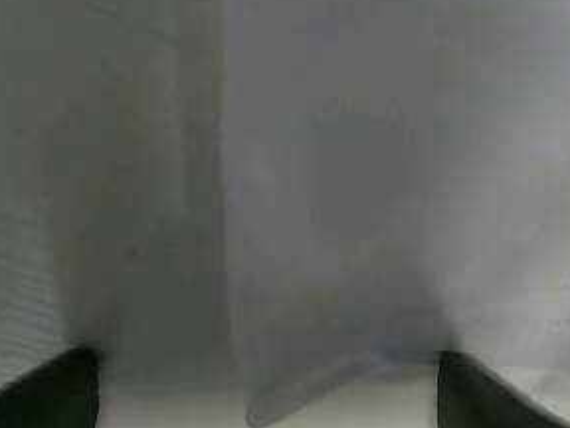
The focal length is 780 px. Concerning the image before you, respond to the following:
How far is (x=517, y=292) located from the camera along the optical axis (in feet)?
0.447

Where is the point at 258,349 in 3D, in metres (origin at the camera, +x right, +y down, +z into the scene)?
(-0.005, 0.025, 0.144)

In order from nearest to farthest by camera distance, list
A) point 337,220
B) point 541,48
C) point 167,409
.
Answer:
point 541,48, point 337,220, point 167,409

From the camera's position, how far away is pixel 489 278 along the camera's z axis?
0.436ft

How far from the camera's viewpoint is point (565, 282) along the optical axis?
135 mm

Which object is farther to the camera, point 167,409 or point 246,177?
point 167,409

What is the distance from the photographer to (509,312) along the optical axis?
0.140 m

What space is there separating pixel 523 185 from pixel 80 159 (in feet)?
0.213

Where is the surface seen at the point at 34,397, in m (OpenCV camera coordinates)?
(-0.037, 0.027, 0.113)

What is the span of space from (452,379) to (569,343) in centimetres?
3.5

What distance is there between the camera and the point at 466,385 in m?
0.120

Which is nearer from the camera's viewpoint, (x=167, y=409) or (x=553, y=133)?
(x=553, y=133)

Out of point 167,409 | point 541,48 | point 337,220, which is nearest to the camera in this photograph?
point 541,48

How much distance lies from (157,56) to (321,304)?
0.056 m

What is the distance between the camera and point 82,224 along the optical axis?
0.118m

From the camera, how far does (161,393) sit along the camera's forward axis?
0.152 metres

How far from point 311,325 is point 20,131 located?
0.201 ft

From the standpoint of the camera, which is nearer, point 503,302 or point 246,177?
point 246,177

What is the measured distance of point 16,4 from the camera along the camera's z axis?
0.303 ft

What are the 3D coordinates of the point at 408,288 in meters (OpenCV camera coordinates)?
(0.021, 0.013, 0.133)

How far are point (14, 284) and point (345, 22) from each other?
69 mm

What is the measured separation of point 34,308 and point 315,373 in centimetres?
5.5

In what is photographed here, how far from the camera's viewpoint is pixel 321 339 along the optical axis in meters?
0.143
